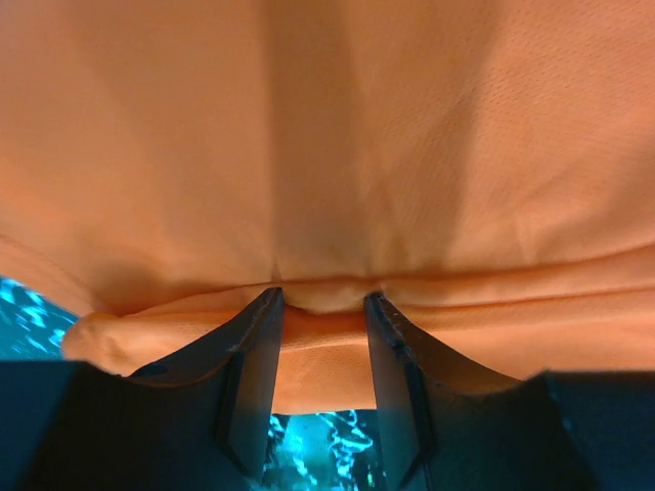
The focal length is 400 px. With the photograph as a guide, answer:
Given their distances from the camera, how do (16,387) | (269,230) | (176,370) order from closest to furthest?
(16,387) < (176,370) < (269,230)

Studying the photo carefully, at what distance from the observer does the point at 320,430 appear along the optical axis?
0.25 metres

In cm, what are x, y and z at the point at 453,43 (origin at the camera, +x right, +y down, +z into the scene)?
(2.6, -4.3, 8.3)

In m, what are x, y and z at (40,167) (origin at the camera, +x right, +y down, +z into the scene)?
(-0.085, -0.024, 0.116)

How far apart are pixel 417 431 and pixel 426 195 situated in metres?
0.06

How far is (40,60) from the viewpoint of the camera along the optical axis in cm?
9.5

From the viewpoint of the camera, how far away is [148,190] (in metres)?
0.12

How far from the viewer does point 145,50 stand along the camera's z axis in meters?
0.09

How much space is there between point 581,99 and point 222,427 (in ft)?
0.33

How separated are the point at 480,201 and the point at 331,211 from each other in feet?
0.14

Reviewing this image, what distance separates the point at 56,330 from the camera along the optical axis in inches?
8.03

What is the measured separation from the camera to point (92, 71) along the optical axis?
0.10 meters

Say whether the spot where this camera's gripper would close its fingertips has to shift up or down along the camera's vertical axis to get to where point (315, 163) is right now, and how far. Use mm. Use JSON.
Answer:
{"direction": "up", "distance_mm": 42}

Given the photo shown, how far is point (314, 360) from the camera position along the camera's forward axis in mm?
161

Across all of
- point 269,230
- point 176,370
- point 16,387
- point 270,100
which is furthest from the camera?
point 269,230

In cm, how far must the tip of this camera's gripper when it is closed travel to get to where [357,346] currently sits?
2.2

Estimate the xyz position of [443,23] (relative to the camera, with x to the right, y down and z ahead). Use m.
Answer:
(0.023, -0.046, 0.081)

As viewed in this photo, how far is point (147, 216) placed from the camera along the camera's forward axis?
124 millimetres

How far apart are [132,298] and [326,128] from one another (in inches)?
4.06

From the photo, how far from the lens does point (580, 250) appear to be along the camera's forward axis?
0.375 ft

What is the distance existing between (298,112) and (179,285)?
80 mm

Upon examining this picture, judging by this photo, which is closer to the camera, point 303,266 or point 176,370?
point 176,370

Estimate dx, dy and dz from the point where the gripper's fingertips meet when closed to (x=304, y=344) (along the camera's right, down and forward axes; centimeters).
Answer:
(-0.7, 1.5, -0.5)

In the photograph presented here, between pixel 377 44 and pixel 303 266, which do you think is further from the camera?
pixel 303 266

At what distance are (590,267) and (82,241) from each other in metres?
0.16

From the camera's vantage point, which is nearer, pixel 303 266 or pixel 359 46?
pixel 359 46

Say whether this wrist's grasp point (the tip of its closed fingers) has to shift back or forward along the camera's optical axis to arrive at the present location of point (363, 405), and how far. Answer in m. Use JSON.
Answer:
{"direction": "forward", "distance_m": 0.028}
